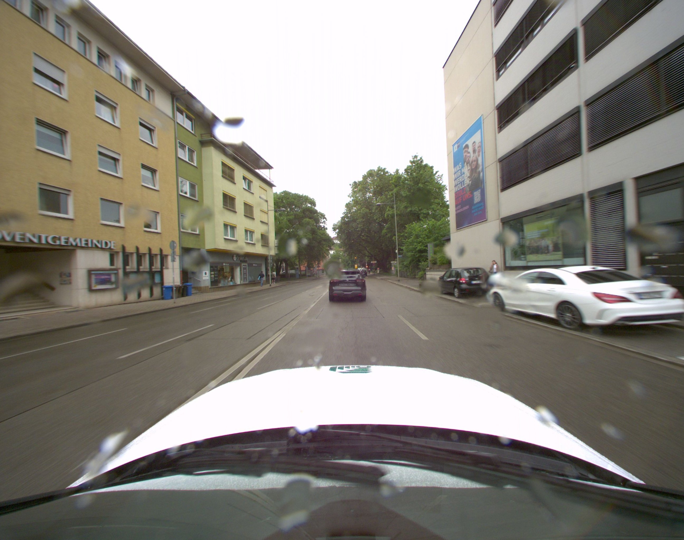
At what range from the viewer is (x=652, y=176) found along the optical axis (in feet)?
26.6

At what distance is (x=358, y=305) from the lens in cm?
1080

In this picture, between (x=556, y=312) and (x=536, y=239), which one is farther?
(x=536, y=239)

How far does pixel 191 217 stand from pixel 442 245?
26.9 metres

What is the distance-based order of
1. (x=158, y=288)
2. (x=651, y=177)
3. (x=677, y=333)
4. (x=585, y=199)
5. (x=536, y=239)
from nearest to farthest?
(x=677, y=333) → (x=651, y=177) → (x=585, y=199) → (x=536, y=239) → (x=158, y=288)

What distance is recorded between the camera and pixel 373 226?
51686 millimetres

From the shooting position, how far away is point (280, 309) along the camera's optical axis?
9989 mm

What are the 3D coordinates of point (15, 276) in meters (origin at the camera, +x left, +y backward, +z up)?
(17.82, -13.77, -0.44)

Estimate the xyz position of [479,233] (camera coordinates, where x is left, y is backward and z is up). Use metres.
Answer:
(-9.06, -17.46, 2.38)

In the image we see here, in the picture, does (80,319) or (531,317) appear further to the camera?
(80,319)

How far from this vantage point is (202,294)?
20.6 m

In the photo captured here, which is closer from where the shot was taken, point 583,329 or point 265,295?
point 583,329

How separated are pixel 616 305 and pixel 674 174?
611 cm

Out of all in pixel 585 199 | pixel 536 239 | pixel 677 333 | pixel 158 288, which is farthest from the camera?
pixel 158 288

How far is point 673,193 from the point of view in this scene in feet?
25.1

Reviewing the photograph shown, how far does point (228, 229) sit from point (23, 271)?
12880mm

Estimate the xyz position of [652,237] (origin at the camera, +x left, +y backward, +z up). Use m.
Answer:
(-9.80, -8.19, 0.97)

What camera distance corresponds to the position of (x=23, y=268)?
45.0ft

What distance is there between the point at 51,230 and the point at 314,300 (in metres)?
12.7

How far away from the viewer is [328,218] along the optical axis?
5617 cm

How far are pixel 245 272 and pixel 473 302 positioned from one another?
24.4 metres

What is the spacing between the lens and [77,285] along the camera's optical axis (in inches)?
511

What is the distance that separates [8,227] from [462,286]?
1966 centimetres
